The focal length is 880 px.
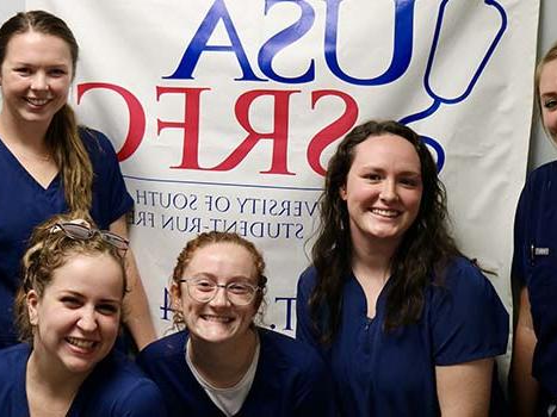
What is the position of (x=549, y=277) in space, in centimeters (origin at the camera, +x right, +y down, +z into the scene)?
(50, 13, 166)

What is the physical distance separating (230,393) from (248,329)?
0.39ft

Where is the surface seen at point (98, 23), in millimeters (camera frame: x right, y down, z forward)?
(-423, -436, 2037)

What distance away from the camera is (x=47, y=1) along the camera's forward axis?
2.06 meters

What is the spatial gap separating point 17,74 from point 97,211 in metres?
0.33

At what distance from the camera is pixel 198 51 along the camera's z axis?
1.99 metres

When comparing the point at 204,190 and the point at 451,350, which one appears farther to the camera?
the point at 204,190

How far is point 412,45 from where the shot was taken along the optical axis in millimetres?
1876

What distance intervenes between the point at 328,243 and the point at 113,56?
0.71 metres

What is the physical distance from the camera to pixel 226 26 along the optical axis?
1.97 metres

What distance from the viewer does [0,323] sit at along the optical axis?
1.72m

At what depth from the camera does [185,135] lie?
79.4 inches

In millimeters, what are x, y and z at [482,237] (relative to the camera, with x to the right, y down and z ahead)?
(434, 62, 1898)

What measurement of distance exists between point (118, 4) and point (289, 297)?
787mm

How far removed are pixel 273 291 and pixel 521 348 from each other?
1.81 ft

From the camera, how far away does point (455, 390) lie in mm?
1600

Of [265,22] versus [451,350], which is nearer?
[451,350]

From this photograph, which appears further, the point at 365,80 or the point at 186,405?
the point at 365,80

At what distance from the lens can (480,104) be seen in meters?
1.87

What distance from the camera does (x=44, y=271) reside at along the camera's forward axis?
144cm

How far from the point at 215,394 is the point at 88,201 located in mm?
497
